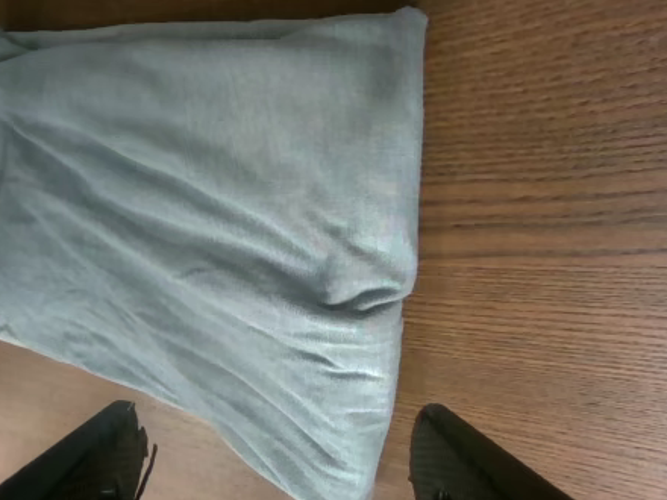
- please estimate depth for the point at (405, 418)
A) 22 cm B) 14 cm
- A) 22 cm
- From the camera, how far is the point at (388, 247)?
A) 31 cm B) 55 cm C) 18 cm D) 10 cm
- C) 18 cm
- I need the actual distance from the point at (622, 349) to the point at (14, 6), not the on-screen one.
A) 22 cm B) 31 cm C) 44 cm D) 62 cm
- B) 31 cm
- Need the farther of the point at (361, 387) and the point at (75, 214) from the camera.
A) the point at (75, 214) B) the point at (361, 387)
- A) the point at (75, 214)
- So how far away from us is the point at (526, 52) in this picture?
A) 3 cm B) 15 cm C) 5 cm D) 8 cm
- B) 15 cm
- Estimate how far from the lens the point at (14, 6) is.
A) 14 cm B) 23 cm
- B) 23 cm
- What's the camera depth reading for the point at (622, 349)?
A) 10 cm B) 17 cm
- B) 17 cm
